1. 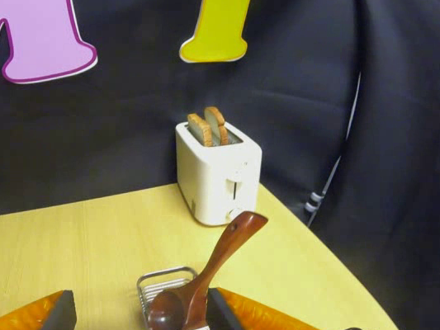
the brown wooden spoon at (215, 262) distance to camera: 26.5 cm
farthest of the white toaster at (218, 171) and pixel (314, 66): Pixel (314, 66)
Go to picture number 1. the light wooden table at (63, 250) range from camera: 40.4 cm
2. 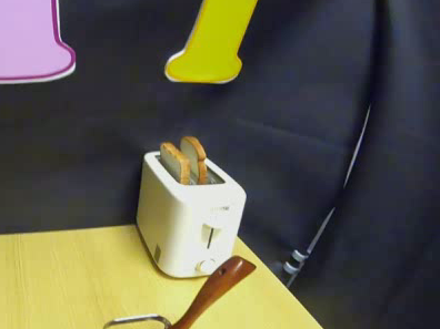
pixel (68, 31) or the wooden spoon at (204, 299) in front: The wooden spoon at (204, 299)
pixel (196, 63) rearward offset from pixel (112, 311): 12.4 cm
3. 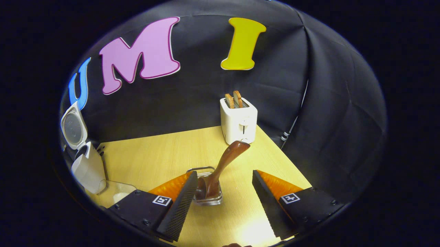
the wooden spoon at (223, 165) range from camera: 19.3 cm
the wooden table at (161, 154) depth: 41.3 cm
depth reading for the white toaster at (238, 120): 37.4 cm
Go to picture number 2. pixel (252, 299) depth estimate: 54.9 cm
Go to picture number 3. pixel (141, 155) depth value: 39.6 cm
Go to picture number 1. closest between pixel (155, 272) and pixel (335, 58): Pixel (155, 272)
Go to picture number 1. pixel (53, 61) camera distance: 32.0 cm
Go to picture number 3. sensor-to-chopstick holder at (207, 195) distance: 19.3 cm
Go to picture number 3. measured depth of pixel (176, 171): 34.4 cm
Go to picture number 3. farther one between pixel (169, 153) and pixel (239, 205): Pixel (169, 153)
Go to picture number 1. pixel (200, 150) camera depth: 46.9 cm
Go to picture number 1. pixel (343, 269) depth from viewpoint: 41.9 cm
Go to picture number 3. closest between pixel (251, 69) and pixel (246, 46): Pixel (246, 46)
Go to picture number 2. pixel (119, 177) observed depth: 60.8 cm
